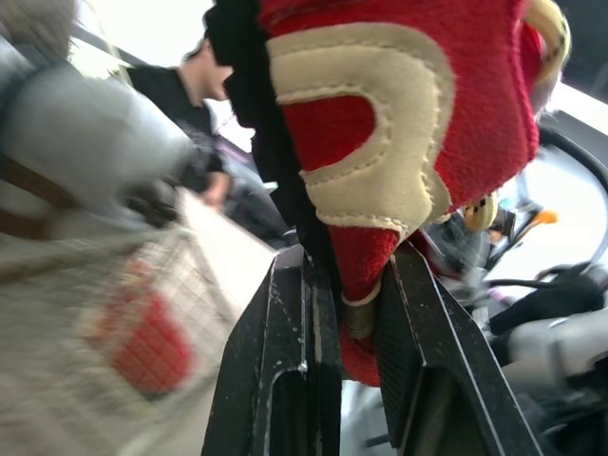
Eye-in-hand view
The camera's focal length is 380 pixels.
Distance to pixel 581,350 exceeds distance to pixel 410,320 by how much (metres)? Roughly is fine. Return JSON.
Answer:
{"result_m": 0.21}
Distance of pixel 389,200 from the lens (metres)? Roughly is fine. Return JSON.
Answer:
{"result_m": 0.06}
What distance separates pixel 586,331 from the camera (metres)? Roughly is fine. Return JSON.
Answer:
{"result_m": 0.28}
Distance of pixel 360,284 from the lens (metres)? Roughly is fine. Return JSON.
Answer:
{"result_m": 0.07}
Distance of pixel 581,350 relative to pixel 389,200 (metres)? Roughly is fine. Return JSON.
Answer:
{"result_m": 0.30}
